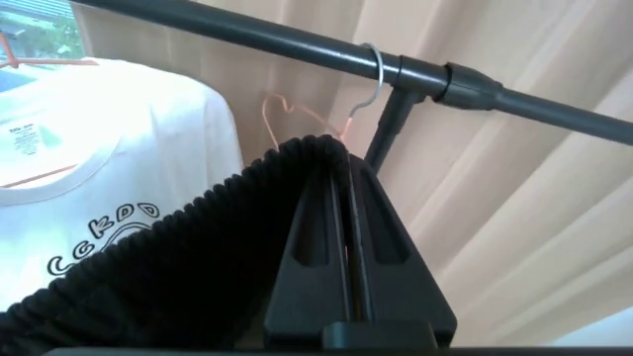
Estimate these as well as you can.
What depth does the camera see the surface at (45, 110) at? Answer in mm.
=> Maybe 318 millimetres.
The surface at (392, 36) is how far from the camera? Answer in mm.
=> Roughly 441 millimetres.
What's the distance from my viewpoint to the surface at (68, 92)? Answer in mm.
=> The camera is 323 millimetres from the surface at (68, 92).
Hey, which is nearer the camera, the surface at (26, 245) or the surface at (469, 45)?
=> The closer one is the surface at (26, 245).
